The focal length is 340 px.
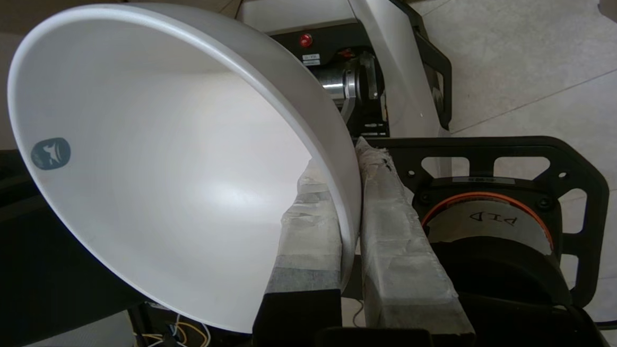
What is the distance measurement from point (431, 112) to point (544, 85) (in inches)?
13.96

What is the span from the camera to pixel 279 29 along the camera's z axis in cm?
78.4

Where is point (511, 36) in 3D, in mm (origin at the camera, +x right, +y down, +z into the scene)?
(500, -336, 820)

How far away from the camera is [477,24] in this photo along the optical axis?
32.75 inches

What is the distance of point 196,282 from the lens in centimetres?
19.2

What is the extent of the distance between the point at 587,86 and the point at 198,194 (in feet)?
3.286

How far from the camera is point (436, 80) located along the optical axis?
0.743 metres

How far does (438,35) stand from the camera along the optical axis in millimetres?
879

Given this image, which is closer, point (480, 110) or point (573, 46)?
point (573, 46)

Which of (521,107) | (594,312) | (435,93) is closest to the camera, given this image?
(435,93)

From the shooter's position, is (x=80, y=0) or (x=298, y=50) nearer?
(x=298, y=50)

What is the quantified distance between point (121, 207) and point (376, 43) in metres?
0.646

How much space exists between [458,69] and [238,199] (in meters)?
0.883

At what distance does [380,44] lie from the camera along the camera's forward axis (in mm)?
709

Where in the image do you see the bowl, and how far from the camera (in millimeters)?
(153,163), 189 millimeters

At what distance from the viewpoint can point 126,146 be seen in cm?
18.1

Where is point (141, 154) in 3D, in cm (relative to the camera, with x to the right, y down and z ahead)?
(-8.9, -1.0, 18.6)

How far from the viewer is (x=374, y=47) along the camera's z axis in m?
0.720
